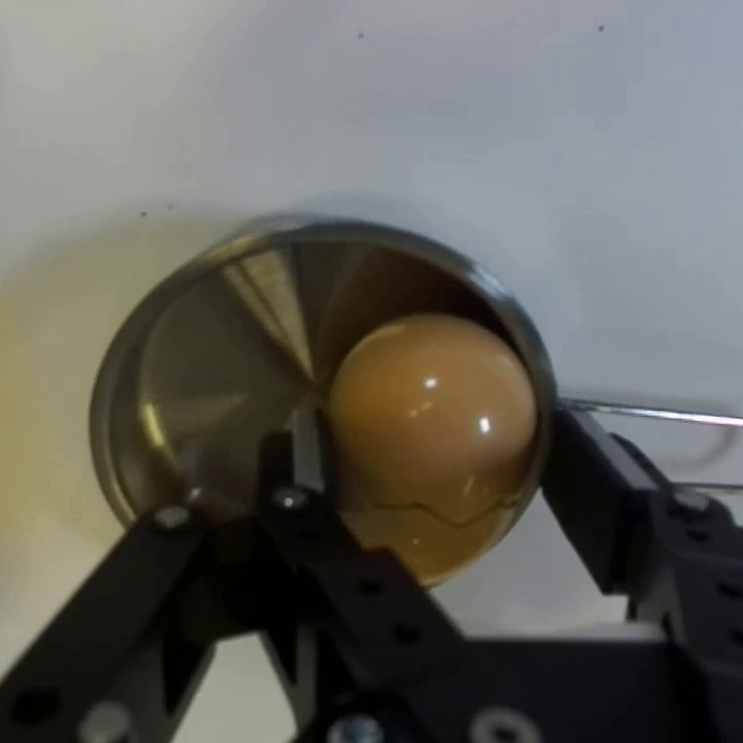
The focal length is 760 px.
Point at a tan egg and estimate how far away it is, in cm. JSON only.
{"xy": [434, 413], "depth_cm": 14.9}
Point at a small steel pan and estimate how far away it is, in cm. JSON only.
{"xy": [204, 351], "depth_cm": 17.5}
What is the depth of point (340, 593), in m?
0.095
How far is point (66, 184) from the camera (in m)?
0.163
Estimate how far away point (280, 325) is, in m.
0.172
